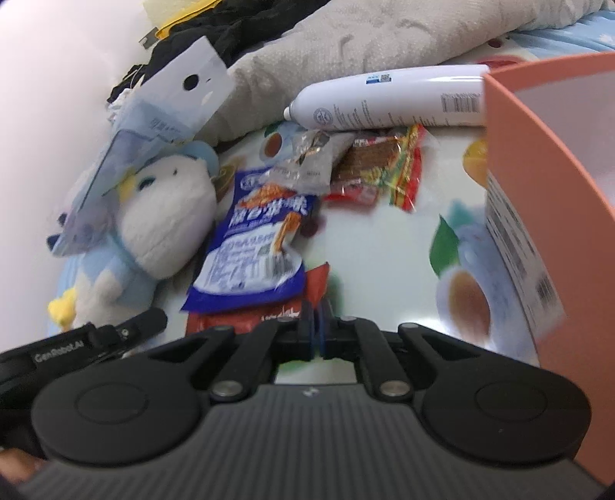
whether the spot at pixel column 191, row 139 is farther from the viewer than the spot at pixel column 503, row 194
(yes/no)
Yes

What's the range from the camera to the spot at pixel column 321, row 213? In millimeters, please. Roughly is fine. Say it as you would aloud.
Two hundred fifty-nine millimetres

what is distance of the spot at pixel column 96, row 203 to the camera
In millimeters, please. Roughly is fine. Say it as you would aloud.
Two hundred thirty-nine millimetres

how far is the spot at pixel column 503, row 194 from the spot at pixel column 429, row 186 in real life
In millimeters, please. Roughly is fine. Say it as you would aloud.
Ninety-four millimetres

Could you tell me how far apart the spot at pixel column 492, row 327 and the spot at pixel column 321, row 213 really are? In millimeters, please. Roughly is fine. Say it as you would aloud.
One hundred seventy-three millimetres

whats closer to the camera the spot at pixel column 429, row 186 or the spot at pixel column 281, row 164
The spot at pixel column 429, row 186

